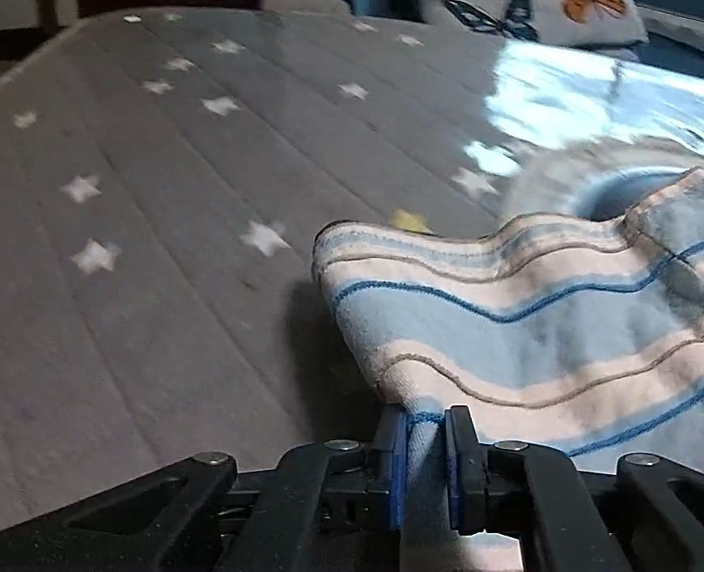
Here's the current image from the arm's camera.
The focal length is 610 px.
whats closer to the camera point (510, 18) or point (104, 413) point (104, 413)
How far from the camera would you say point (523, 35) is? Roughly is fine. about 1.3 metres
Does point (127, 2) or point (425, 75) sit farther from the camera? point (127, 2)
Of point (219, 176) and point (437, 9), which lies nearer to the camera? point (219, 176)
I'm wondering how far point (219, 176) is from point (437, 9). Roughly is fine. about 1.2 metres
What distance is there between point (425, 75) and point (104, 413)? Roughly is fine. about 0.4 metres
